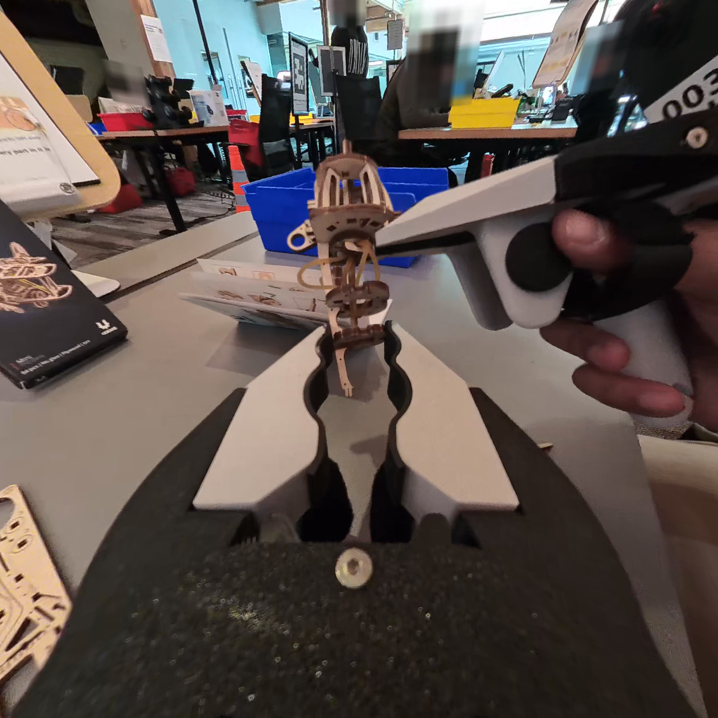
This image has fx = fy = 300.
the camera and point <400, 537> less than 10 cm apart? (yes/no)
no
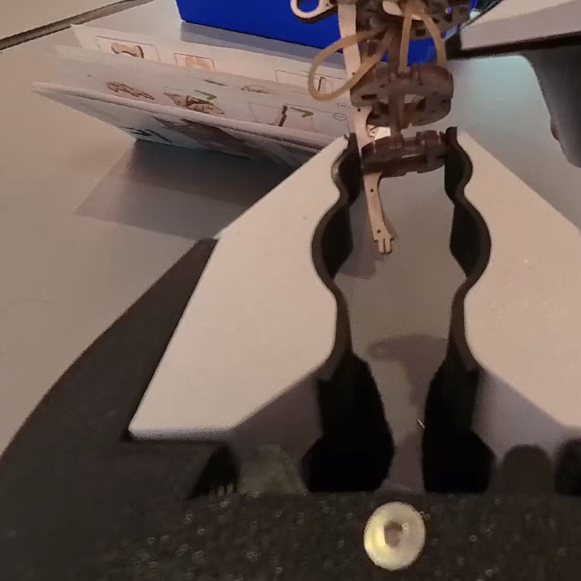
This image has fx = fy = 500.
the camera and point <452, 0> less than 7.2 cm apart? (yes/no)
no
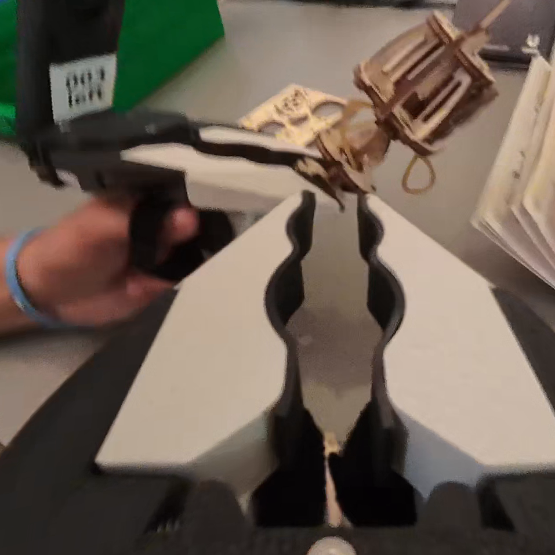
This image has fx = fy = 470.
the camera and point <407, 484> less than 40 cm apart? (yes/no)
yes
